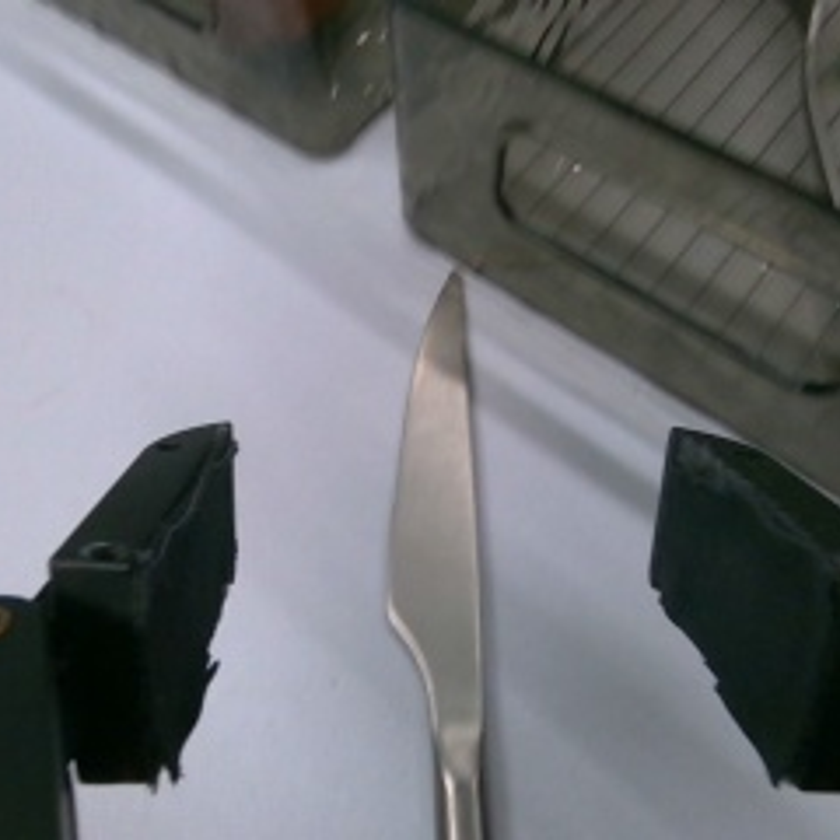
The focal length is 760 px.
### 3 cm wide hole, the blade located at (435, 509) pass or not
Yes

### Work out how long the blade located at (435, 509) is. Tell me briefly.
Looks like 10.0 cm.

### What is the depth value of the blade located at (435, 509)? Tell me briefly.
It's roughly 18.2 cm from the lens.

